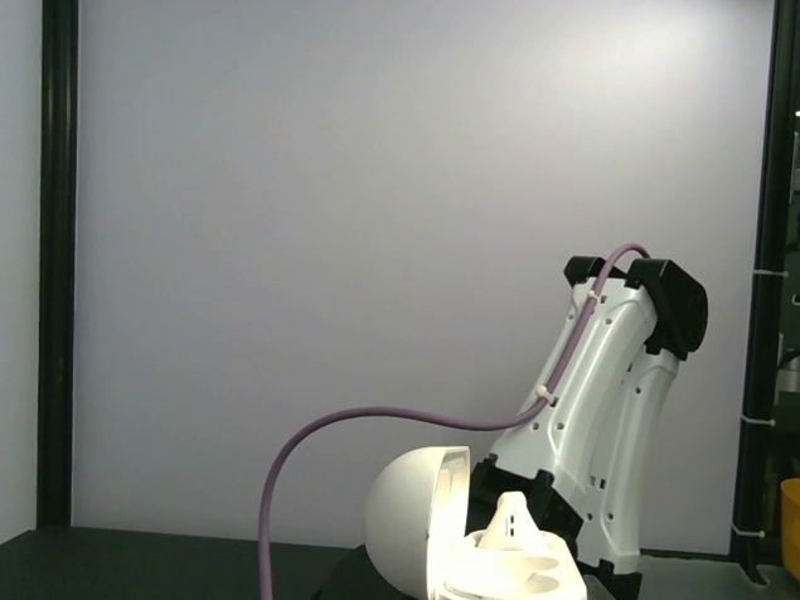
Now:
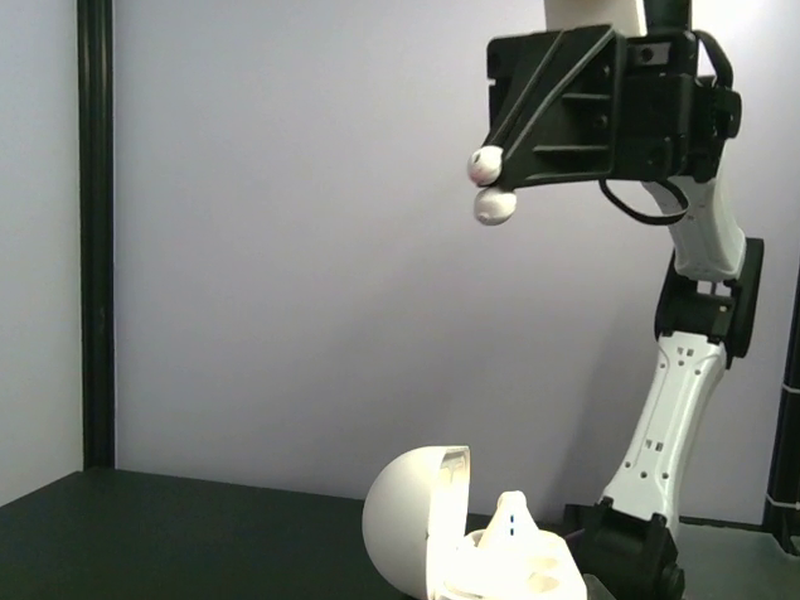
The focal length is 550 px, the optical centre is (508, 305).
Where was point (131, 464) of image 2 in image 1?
[89, 521]
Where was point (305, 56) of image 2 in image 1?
[271, 108]
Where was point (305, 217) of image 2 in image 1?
[271, 264]
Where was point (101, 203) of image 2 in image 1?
[62, 253]
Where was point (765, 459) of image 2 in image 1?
[728, 489]
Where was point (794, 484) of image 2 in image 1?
[760, 512]
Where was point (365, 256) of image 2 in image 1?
[332, 301]
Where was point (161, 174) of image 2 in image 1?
[125, 224]
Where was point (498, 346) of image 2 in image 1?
[465, 386]
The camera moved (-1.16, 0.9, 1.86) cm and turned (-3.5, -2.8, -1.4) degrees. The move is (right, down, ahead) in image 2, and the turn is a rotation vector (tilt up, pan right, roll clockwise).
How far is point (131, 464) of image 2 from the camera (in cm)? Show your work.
Same point in image 1: (89, 521)
Lens distortion: small
Corrected for the turn = (89, 521) rotated by (3.5, 2.8, 1.4) degrees = (134, 467)
Parallax in x = 134 - 131 = 3 px, too small to triangulate
Estimated depth: about 83.3 cm
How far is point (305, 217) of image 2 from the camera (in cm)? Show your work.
Same point in image 1: (271, 264)
Lens distortion: small
Corrected for the turn = (271, 264) rotated by (3.5, 2.8, 1.4) degrees = (302, 226)
Parallax in y = 226 - 217 = 9 px, too small to triangulate
Estimated depth: about 77.2 cm
